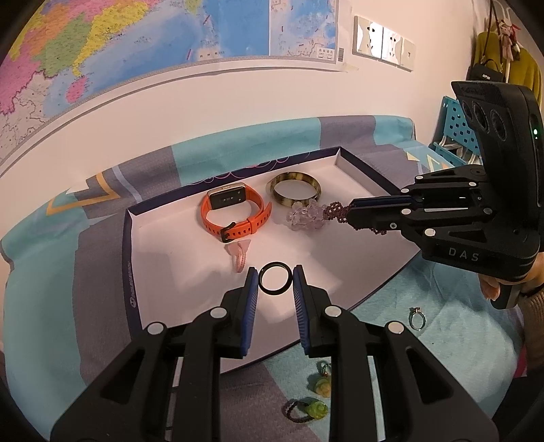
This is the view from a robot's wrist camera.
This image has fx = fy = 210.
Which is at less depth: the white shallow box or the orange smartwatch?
The white shallow box
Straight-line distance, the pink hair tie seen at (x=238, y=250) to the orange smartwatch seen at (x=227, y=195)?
6.9 cm
